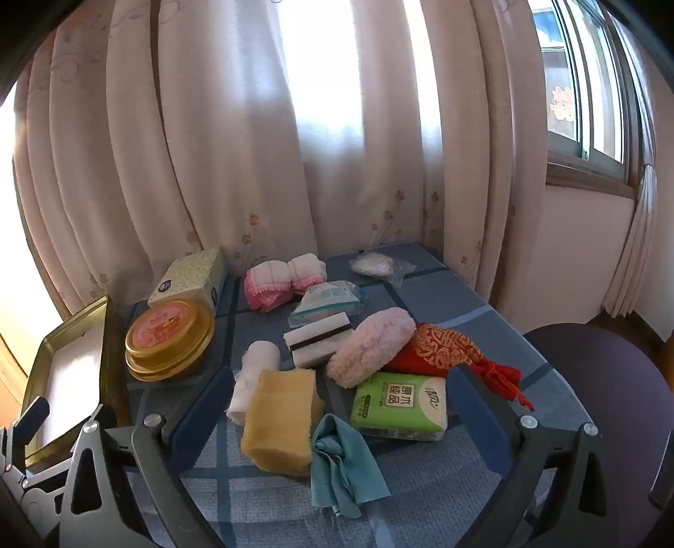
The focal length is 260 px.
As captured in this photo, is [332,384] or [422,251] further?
[422,251]

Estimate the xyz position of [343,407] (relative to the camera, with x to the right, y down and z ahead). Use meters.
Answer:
(0.003, 0.096, 0.197)

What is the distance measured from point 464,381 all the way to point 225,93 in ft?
1.255

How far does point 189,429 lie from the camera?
2.53 inches

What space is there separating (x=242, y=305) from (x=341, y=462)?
252 mm

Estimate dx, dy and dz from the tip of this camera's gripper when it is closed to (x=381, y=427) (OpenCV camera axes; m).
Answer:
(0.027, 0.057, 0.027)

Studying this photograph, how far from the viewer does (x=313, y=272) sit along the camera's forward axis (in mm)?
307

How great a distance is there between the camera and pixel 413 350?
194mm

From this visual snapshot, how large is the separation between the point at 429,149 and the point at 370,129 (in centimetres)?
10.2

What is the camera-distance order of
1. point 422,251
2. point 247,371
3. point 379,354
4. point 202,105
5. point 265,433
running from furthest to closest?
1. point 422,251
2. point 202,105
3. point 247,371
4. point 379,354
5. point 265,433

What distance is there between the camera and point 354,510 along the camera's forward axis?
114 millimetres

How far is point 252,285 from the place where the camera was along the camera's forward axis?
29.7cm

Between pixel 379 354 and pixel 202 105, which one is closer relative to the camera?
pixel 379 354

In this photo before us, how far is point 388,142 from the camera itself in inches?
12.97

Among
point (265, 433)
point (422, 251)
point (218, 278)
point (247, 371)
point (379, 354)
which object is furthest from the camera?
point (422, 251)

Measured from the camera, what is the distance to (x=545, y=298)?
2.196 feet

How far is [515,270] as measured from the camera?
0.400 meters

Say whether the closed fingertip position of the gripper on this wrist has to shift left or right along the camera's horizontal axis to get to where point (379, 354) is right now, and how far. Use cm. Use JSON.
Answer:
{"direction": "right", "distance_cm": 2.4}

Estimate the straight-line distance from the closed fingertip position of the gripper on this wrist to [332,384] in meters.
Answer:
0.100

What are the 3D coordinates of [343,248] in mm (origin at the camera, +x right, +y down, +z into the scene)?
(6, -67, 430)

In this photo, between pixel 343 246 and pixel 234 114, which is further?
pixel 343 246

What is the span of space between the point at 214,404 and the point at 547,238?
0.787 metres

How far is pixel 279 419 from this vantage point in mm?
133

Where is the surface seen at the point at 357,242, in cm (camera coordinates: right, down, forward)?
(3.0, -7.8, 42.8)

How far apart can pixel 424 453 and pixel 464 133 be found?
0.330m

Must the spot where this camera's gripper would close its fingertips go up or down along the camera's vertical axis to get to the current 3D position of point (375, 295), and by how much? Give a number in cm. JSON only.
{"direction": "up", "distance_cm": 2.9}

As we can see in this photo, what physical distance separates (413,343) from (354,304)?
6.1 cm
